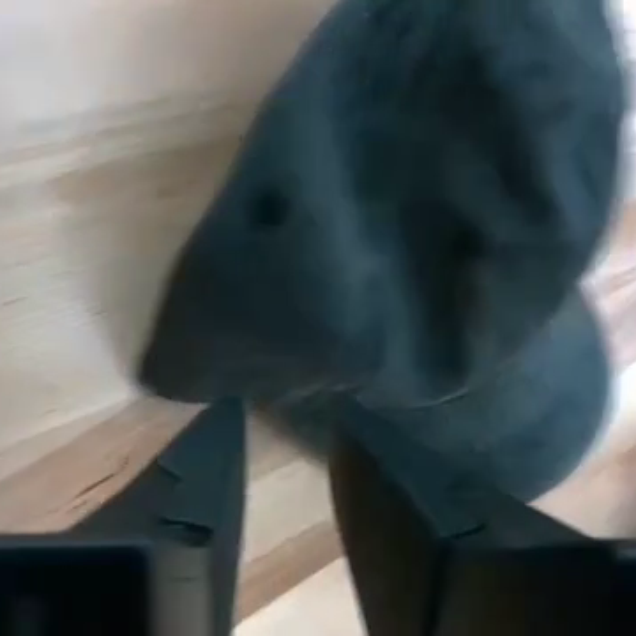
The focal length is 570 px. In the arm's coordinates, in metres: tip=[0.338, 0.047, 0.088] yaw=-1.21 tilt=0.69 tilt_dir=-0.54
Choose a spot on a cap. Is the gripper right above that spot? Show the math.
Cap: pixel (419, 212)
Where the gripper would land: (124, 396)
Gap right in the image ≈ 0.050 m
Gap up in the image ≈ 0.051 m
Image right, in the arm's axes = (cos(yaw), sin(yaw)) = (cos(-1.21), sin(-1.21)) = (0.353, -0.936)
Image up, in the arm's axes = (-sin(yaw), cos(yaw)) = (0.936, 0.353)
Move = gap right × image right + gap up × image up = 0.050 × (0.353, -0.936) + 0.051 × (0.936, 0.353) = (0.065, -0.029) m
New position = tip + move = (0.338, 0.047) + (0.065, -0.029) = (0.403, 0.018) m
Distance to move = √(0.065² + (-0.029)²) = 0.071 m
Lined up (within 0.02 m)? 0.071 ≥ 0.02, so no
